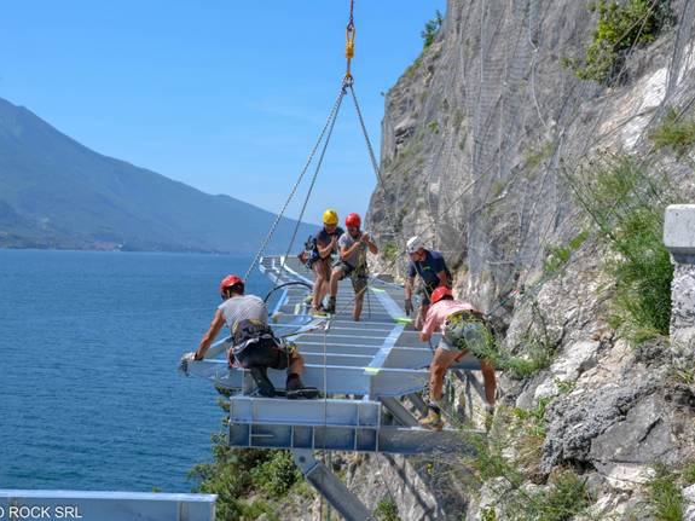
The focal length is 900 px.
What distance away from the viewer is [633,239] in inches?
283

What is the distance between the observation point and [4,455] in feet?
104

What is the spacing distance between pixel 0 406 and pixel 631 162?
3713cm

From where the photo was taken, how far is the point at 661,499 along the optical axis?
17.3 ft

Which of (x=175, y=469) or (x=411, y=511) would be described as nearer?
(x=411, y=511)

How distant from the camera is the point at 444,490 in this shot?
12985 mm

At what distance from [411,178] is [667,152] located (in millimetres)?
20537

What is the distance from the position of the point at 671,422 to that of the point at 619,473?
0.47 meters

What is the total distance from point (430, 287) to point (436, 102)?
1883cm

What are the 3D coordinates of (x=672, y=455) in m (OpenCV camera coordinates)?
(2.05, 1.23, 5.67)

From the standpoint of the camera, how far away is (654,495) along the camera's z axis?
538cm

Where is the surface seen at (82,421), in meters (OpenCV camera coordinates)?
(-11.01, 6.69, 37.46)

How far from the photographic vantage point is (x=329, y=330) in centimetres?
1430

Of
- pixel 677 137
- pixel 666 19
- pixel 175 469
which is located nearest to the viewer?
pixel 677 137

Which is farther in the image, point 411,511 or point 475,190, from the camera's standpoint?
point 475,190

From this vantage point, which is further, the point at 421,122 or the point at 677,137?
the point at 421,122

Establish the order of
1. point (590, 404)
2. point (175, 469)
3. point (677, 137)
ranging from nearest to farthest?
point (590, 404)
point (677, 137)
point (175, 469)

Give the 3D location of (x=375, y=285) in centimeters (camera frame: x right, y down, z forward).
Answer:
(70, 64, 2280)

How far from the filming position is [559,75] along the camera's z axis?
15.3 meters

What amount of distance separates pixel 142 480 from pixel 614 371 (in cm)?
2492

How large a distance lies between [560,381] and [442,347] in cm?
215

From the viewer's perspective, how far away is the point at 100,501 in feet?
19.5

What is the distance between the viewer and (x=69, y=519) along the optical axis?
6.14 m
